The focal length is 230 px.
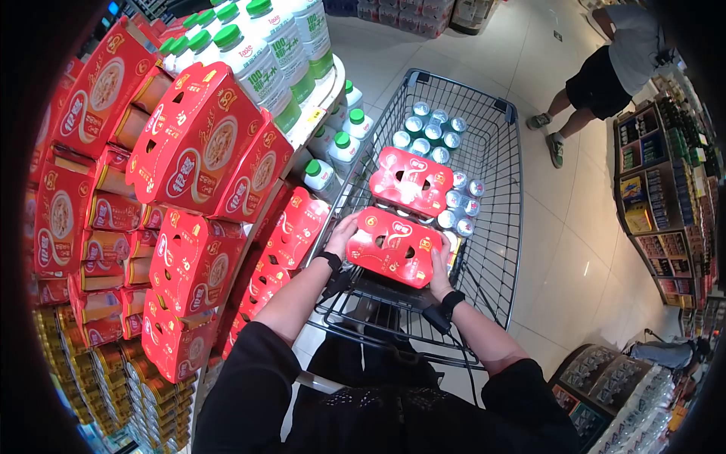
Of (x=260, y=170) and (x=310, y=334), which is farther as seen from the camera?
(x=310, y=334)

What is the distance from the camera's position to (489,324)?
40.9 cm

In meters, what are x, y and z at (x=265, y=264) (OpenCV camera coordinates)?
(-0.300, 0.068, 0.562)

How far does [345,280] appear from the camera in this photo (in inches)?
20.18

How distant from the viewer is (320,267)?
0.42m

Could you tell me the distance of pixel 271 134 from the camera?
317 millimetres

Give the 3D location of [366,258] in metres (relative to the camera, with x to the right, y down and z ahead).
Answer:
(-0.027, 0.043, 0.498)

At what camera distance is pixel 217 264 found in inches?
13.22

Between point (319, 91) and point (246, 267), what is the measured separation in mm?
493

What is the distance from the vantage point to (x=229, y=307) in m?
0.56

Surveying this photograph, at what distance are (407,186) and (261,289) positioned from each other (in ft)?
1.52

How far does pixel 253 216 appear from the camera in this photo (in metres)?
0.40

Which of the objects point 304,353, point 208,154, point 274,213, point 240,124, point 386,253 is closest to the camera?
point 208,154

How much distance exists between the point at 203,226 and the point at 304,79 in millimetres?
346

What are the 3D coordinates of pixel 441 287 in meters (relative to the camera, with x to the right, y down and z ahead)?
(0.140, 0.109, 0.498)

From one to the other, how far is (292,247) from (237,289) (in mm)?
226

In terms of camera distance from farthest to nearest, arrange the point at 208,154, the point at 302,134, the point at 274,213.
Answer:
the point at 274,213 > the point at 302,134 > the point at 208,154

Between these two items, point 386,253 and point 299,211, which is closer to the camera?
point 386,253

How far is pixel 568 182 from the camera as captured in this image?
4.478ft

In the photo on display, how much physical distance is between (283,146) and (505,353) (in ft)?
1.79

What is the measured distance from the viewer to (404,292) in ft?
2.04

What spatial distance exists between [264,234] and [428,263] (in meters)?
0.41

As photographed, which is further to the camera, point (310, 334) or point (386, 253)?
point (310, 334)
